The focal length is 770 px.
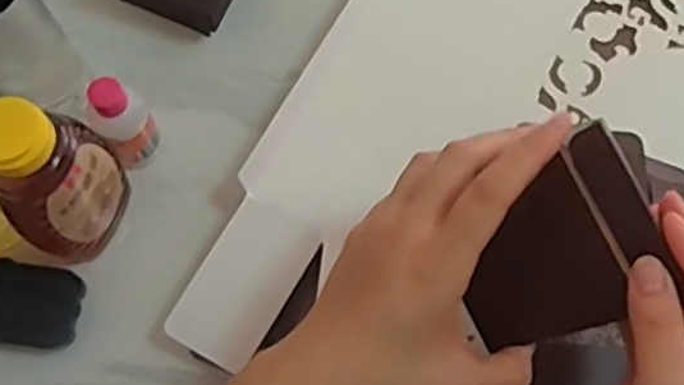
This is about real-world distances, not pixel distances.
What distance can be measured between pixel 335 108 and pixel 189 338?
0.586ft

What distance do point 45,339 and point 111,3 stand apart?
269 mm

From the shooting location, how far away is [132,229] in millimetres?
548

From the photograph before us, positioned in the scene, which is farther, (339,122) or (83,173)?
(339,122)

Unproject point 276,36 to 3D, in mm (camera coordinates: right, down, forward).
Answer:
(-53, -125, 609)

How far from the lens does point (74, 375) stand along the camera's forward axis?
20.06 inches

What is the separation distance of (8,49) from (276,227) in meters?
0.21

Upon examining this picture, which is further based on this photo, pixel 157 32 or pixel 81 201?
pixel 157 32

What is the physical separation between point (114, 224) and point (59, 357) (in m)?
0.10

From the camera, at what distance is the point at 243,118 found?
0.59 m

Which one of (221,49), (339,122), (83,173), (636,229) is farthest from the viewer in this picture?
(221,49)

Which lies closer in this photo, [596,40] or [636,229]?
[636,229]

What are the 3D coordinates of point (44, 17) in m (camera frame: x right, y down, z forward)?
(-0.194, -0.114, 0.490)

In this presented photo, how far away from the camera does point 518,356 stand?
14.35 inches

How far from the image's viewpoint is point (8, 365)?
1.678ft

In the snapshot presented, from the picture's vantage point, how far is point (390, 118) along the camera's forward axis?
1.762 ft

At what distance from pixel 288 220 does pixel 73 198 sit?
137 millimetres

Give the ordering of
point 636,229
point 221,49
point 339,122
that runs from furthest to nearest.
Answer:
point 221,49
point 339,122
point 636,229

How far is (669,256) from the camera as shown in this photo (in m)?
0.32

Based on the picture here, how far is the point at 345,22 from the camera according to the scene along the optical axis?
0.53 meters

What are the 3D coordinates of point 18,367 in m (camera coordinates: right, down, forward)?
(-0.214, 0.115, 0.511)

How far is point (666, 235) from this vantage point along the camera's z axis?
12.69 inches
